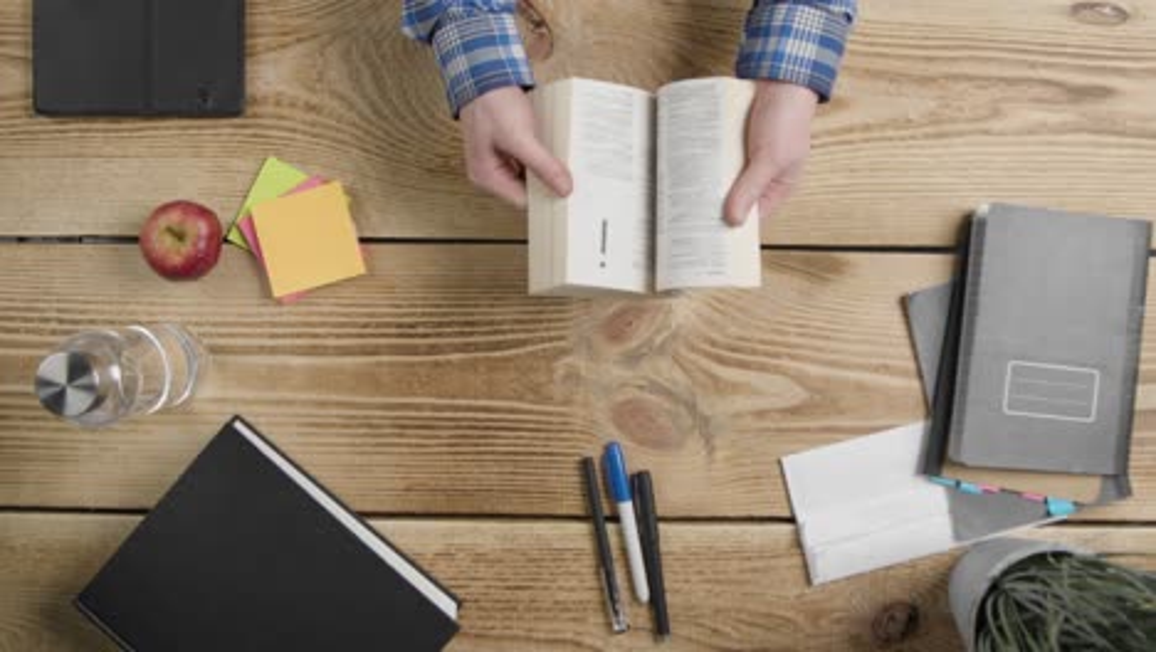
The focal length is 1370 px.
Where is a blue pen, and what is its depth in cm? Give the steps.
Pixel: (626, 517)
Edge pixels: (611, 443), (645, 601)
Size in pixels = √((645 - 611)² + (601 - 443)²) = 162 px
True size ≈ 13.2 cm
Distance from the camera = focal length × true size / size in pixels = 1370 × 13.2 / 162 = 111.6 cm
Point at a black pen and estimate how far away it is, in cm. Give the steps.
Pixel: (603, 549)
Edge pixels: (586, 458), (621, 633)
Size in pixels = √((621 - 586)² + (633 - 458)²) = 178 px
True size ≈ 14.5 cm
Distance from the camera = focal length × true size / size in pixels = 1370 × 14.5 / 178 = 111.6 cm
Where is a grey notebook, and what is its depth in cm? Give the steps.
Pixel: (1048, 342)
Edge pixels: (1033, 468), (1065, 213)
Size in pixels = √((1065 - 1033)² + (468 - 213)²) = 257 px
True size ≈ 20.8 cm
Distance from the camera = focal length × true size / size in pixels = 1370 × 20.8 / 257 = 110.9 cm
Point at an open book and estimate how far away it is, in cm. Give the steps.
Pixel: (640, 188)
Edge pixels: (544, 292), (742, 82)
Size in pixels = √((742 - 544)² + (292 - 82)²) = 289 px
True size ≈ 21.0 cm
Distance from the camera = focal length × true size / size in pixels = 1370 × 21.0 / 289 = 99.6 cm
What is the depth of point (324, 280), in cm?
113.1
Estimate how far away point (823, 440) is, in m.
1.125
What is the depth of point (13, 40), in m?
1.159
